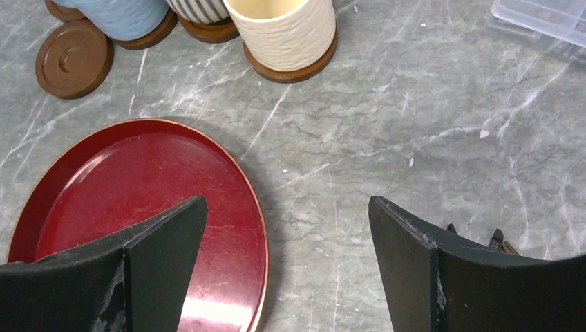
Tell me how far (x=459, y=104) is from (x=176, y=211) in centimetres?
29.1

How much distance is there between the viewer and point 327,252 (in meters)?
0.297

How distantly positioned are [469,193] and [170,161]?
1.042ft

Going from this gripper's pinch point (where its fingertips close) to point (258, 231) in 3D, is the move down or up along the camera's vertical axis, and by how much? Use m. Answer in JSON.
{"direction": "down", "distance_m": 0.050}

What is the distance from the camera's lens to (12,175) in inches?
15.15

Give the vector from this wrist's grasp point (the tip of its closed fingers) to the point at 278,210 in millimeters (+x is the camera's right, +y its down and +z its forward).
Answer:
(-16, 29, 164)

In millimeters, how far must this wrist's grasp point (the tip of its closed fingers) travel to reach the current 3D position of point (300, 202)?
163

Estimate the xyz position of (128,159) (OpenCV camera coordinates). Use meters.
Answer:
(-0.202, -0.006, 0.354)

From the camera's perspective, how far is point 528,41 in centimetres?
29.2

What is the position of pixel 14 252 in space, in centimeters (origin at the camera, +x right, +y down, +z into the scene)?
(-31.9, 9.9, 33.4)

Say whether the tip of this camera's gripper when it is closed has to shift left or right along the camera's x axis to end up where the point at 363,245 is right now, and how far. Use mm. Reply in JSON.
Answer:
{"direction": "right", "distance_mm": 69}

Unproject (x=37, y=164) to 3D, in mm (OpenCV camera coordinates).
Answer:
(-335, 0, 381)

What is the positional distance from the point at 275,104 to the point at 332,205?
130 millimetres

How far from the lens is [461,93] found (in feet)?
0.994

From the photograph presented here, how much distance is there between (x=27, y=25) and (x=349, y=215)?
1.721 feet

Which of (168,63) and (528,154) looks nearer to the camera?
(528,154)

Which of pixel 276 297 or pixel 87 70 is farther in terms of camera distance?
pixel 87 70

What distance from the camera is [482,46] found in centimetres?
30.8

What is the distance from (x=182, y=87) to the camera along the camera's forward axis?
363mm

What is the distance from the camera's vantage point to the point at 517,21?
0.272 meters

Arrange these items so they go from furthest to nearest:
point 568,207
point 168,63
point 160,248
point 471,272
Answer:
point 168,63 → point 568,207 → point 160,248 → point 471,272

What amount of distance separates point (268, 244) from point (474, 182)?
211 millimetres

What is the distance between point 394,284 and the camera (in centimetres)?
11.2

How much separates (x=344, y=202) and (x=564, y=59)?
256 millimetres

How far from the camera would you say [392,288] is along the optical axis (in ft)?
0.378

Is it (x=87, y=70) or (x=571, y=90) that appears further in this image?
(x=87, y=70)

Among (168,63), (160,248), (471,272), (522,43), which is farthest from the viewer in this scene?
(168,63)
